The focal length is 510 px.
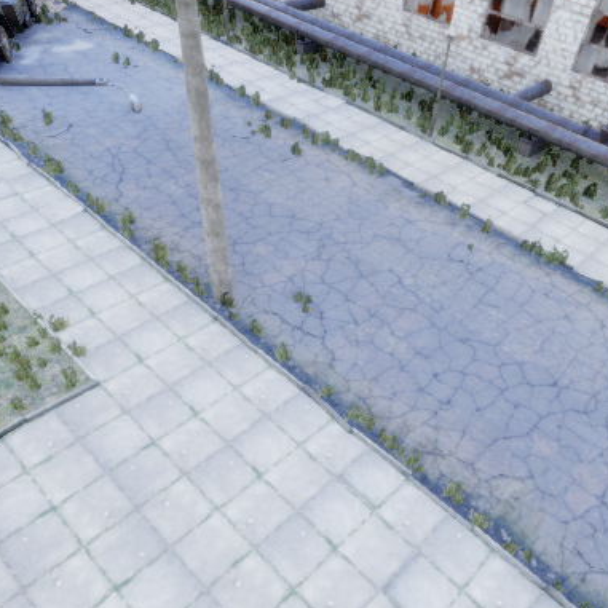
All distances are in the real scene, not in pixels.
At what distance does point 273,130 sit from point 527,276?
36.7 ft

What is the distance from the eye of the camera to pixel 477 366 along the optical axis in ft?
38.3

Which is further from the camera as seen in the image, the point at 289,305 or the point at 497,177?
the point at 497,177

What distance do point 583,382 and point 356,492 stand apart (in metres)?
6.28

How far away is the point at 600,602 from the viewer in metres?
7.59

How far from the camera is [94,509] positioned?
8.88m

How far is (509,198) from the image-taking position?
1758 centimetres

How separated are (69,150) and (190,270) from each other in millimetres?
7709

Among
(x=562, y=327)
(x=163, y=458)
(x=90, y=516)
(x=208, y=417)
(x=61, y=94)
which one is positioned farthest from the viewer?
(x=61, y=94)

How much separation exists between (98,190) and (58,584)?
39.5ft

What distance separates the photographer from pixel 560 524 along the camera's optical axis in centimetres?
866

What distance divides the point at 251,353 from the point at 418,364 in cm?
390

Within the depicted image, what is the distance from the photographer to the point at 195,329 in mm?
12393

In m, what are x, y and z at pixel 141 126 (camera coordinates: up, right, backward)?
(6.12, -5.71, -20.22)

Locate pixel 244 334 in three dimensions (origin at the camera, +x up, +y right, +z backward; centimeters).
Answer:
(-80, -135, -1231)

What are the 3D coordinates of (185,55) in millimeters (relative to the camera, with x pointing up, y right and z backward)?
(4076, -1919, -9621)

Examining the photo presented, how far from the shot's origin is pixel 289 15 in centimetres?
2763

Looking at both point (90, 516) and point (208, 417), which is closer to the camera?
point (90, 516)

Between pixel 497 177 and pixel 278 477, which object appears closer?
pixel 278 477

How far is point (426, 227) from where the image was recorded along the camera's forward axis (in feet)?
52.7

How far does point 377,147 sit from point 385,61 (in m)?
5.49

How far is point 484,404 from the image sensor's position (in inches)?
426

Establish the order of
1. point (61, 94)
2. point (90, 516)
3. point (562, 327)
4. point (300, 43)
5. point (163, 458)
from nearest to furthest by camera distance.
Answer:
point (90, 516) < point (163, 458) < point (562, 327) < point (61, 94) < point (300, 43)
